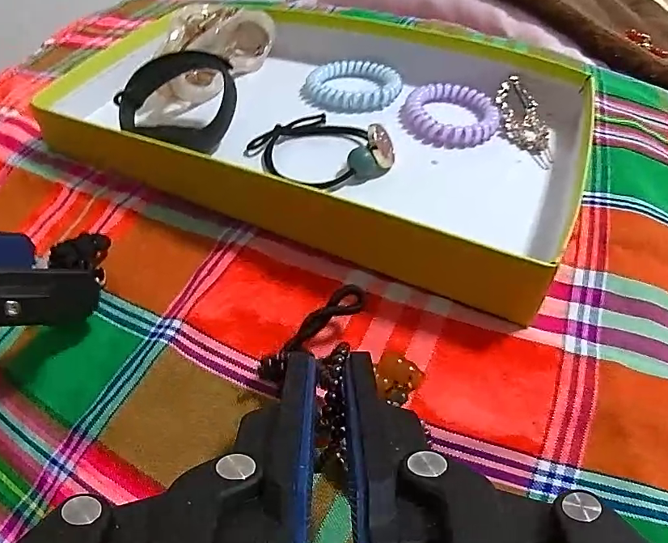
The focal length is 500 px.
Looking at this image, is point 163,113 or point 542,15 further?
point 542,15

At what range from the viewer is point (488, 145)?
234 mm

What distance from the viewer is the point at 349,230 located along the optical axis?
174mm

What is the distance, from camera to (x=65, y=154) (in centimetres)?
25.0

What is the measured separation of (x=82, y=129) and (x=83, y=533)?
21.3 cm

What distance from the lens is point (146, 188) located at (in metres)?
0.227

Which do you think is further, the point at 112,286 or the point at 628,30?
the point at 628,30

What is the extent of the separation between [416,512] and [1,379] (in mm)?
166

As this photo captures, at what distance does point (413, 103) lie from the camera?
24.6 centimetres

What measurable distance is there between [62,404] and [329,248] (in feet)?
0.377

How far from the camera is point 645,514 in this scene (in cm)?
11.8

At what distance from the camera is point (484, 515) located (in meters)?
0.065

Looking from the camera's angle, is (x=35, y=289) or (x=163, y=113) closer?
(x=35, y=289)

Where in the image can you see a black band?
(174, 103)

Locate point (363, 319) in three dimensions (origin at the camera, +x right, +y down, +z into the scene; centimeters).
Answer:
(1.0, 1.7, 17.5)

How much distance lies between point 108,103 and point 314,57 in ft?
0.452

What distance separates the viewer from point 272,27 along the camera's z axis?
29.8cm

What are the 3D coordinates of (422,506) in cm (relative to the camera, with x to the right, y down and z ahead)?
(1.4, 3.7, 7.2)
